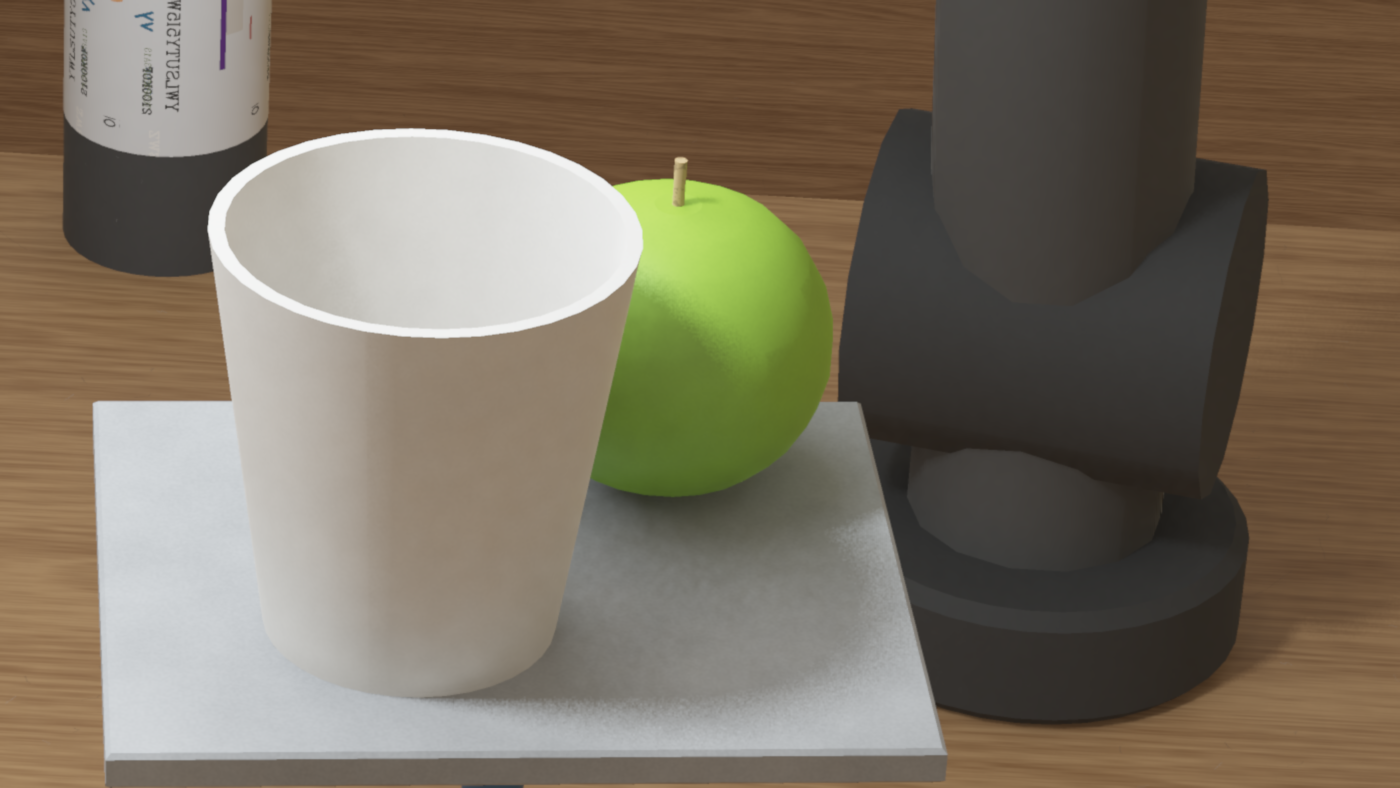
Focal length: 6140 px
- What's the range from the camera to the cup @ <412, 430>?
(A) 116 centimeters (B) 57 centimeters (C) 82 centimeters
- A
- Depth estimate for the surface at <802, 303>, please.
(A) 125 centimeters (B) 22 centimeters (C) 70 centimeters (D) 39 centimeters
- A
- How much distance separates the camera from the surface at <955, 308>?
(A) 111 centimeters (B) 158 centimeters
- B
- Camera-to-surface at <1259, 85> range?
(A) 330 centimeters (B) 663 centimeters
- A
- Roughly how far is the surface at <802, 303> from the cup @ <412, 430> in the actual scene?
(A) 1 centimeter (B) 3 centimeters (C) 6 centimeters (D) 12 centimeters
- D
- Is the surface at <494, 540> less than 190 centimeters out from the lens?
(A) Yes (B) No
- A
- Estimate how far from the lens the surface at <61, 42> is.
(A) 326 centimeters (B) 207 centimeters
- A
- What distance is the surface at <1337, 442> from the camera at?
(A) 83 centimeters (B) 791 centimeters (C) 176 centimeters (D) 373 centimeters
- C
